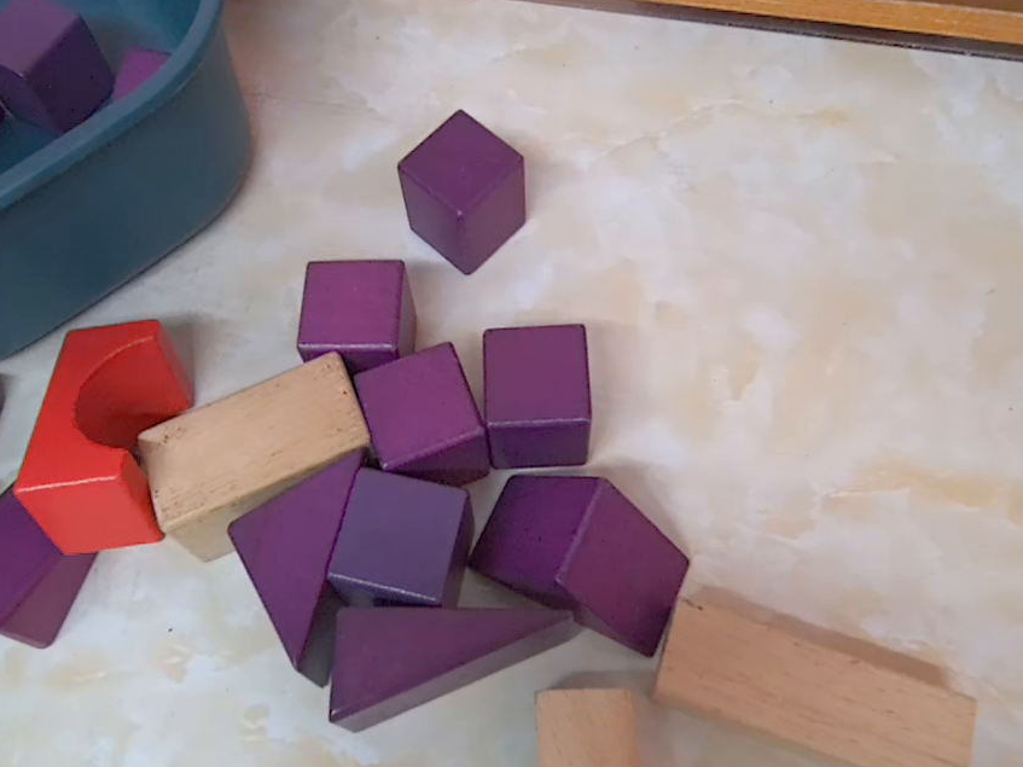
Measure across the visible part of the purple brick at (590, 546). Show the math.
Physical span ≈ 3.2 cm
Endpoints: (560, 608), (619, 491)
Span in the image = √((619 - 560)² + (608 - 491)²) = 131 px
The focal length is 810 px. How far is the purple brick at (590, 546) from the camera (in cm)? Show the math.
Distance from the camera = focal length · physical span / span in the image = 810 · 3.2 / 131 = 19.8 cm
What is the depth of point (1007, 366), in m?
0.249
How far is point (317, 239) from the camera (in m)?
0.282
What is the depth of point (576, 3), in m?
0.318
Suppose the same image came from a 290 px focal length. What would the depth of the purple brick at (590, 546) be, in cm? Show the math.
Distance from the camera = focal length · physical span / span in the image = 290 · 3.2 / 131 = 7.1 cm
